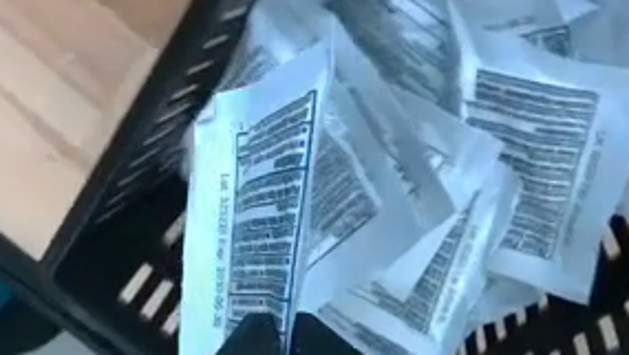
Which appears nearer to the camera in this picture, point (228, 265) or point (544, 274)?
point (228, 265)

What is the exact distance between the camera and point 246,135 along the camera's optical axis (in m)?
0.117

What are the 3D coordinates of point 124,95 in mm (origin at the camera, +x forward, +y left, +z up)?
(204, 55, 23)

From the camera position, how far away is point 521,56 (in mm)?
138

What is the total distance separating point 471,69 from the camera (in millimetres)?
140

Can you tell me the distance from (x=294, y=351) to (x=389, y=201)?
0.055 m

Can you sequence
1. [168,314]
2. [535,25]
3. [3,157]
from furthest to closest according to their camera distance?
[3,157], [168,314], [535,25]

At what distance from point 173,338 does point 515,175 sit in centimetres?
9.2

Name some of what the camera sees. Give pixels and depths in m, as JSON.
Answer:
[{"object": "white printed packet", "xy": [252, 199], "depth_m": 0.112}]

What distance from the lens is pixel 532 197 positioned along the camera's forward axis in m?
0.146

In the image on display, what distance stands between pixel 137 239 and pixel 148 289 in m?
0.014

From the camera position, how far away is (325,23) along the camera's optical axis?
0.148 metres

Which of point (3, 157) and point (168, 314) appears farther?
point (3, 157)

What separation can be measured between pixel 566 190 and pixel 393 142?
0.034 metres

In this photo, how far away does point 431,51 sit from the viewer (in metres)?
0.144

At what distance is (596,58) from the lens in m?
0.138

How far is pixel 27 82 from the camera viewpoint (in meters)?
0.210

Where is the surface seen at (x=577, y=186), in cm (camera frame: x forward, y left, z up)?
(14.3, -4.9, -0.2)
